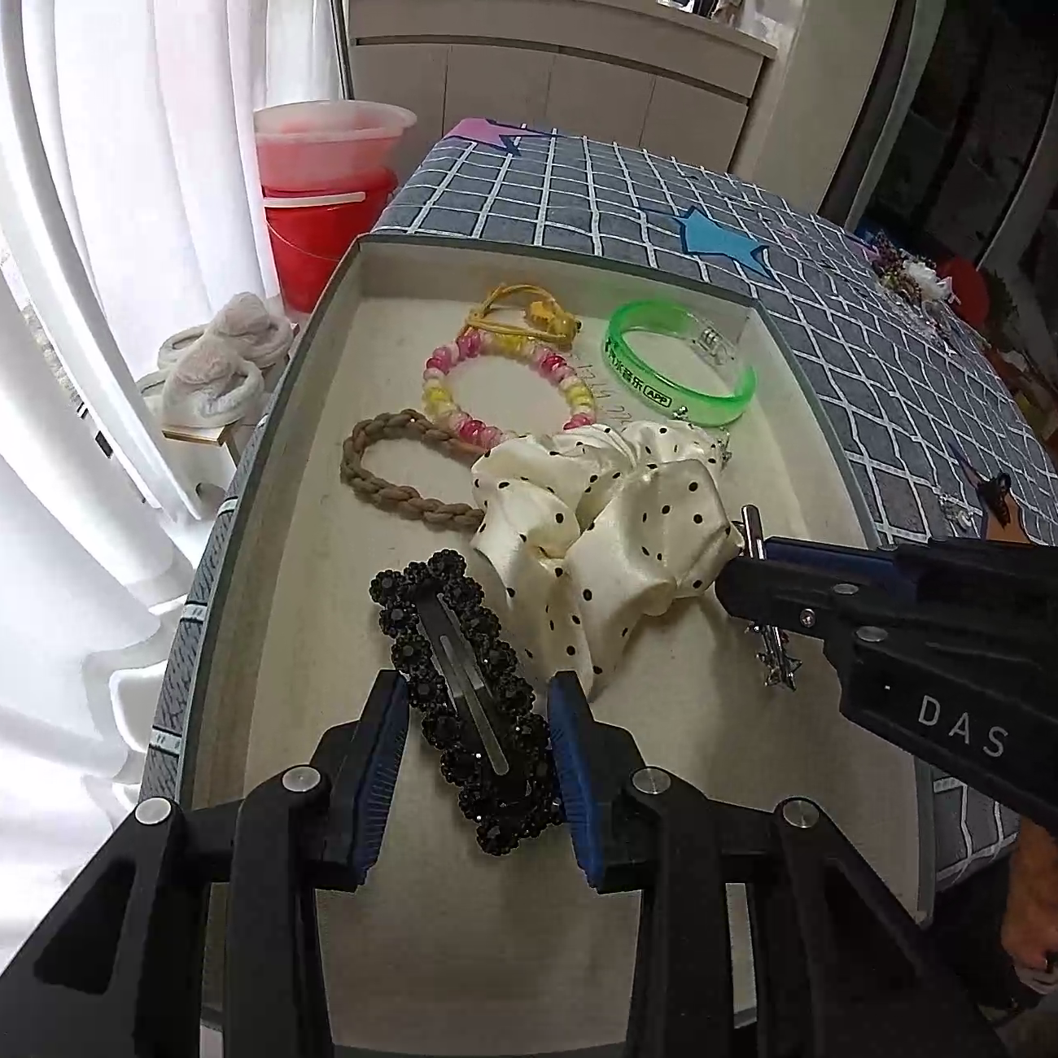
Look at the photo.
Which way does the shallow beige tray at pixel (461, 949) have to go in the picture to reach the red bucket at pixel (312, 229)? Up or down?
Options: down | up
up
width of the black beaded hair clip less than 50 mm?
Options: No | Yes
Yes
Should the red bucket at pixel (312, 229) be slid right or left to be centred horizontally, assuming the camera doesn't move?
Options: right | left
right
Assuming the black beaded hair clip stays put, should the shallow beige tray at pixel (461, 949) be carried down or up in the picture to reach it?
Options: up | down
up
If the gripper picked up the shallow beige tray at pixel (461, 949), would it bring it closer to the camera or farther from the camera to place it at the red bucket at pixel (312, 229)?
Options: closer | farther
farther
The red bucket at pixel (312, 229) is fixed in place. Closer to the camera or farther from it: which way does the black beaded hair clip have to go to reach it?
Options: farther | closer
farther
